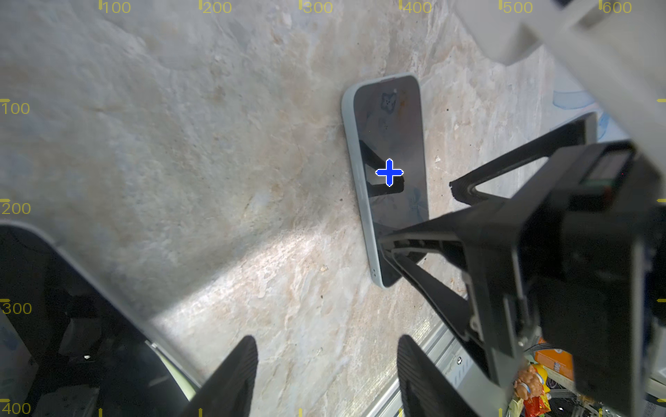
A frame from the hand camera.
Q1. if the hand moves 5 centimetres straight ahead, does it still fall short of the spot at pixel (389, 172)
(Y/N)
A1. Y

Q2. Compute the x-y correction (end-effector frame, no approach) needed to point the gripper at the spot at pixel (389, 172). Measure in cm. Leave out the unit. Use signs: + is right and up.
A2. 5.1, 3.4

